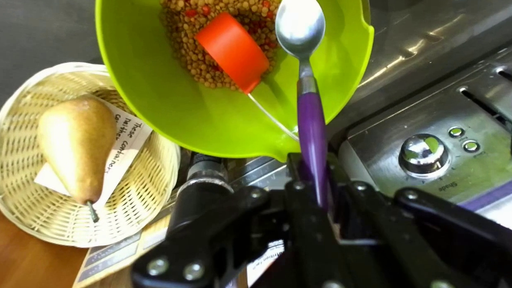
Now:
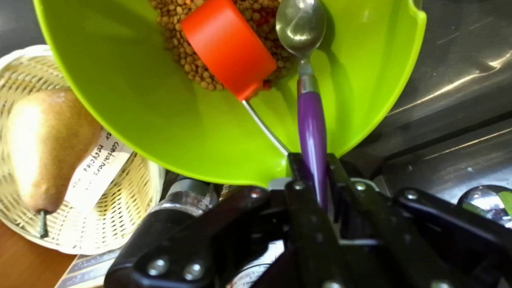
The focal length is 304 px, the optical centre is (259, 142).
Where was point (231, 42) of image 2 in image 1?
[240, 50]
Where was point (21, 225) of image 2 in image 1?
[36, 229]
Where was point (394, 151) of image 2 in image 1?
[352, 122]
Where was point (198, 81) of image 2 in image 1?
[202, 81]
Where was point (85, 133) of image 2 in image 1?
[109, 134]
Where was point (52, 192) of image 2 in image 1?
[95, 184]
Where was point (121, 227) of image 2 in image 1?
[135, 215]
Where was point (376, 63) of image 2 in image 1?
[342, 58]
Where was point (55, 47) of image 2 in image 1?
[109, 63]
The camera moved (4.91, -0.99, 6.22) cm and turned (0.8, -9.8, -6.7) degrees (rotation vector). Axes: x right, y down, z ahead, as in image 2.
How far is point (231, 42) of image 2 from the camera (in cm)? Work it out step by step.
In image 1: (240, 50)
Lens distortion: small
Corrected for the turn = (240, 50) rotated by (-0.8, 9.8, 6.7) degrees = (303, 55)
Shift in x = 303 - 231 = 72 px
Pixels from centre = 303 - 259 = 44 px
Depth = (focal length * move right - pixels from centre * move ahead) / shift = (304 * 4.91 - 44 * 6.22) / 72 = (1492.64 - 273.68) / 72 = 1218.96 / 72 = 16.9 cm
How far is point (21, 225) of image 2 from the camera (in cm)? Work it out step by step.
In image 1: (36, 229)
Lens distortion: small
Corrected for the turn = (36, 229) rotated by (-0.8, 9.8, 6.7) degrees = (99, 203)
Shift in x = 99 - 21 = 78 px
Pixels from centre = 99 - 259 = -160 px
Depth = (focal length * move right - pixels from centre * move ahead) / shift = (304 * 4.91 - (-160) * 6.22) / 78 = (1492.64 - (-995.2)) / 78 = 2487.84 / 78 = 31.9 cm
